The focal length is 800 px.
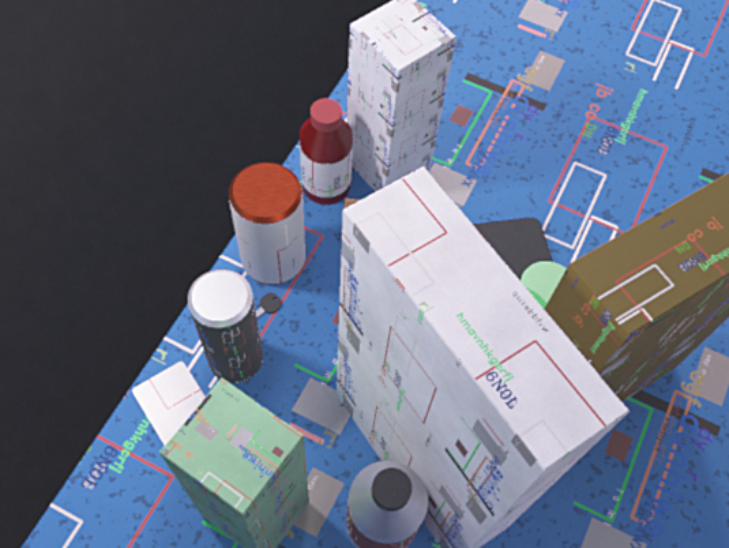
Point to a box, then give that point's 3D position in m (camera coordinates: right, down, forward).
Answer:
(458,364), at (0.051, 0.050, 0.435)

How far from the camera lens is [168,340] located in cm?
77.3

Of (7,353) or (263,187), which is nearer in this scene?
(263,187)

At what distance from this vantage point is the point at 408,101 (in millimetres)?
740

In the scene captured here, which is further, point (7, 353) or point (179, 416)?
point (7, 353)

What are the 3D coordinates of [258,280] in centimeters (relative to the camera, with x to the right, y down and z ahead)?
(-10.7, 0.6, 80.2)

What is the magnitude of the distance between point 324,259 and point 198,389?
0.186m

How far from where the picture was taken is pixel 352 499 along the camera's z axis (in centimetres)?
61.4

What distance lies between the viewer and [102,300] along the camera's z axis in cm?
132.8

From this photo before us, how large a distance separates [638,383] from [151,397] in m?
0.446

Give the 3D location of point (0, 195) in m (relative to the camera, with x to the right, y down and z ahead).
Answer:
(-0.446, -0.096, 0.975)

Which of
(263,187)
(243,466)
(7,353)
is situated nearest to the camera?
(243,466)

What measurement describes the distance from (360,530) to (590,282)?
0.276m

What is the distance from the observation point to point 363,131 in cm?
81.1

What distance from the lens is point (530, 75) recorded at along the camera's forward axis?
37.69 inches

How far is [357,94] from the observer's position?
0.777m

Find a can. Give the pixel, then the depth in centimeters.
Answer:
[226, 325], 64.1 centimeters

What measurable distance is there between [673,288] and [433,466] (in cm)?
21.4

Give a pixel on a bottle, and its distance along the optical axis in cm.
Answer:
(326,153), 78.2 cm

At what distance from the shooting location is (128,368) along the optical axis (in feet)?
5.055
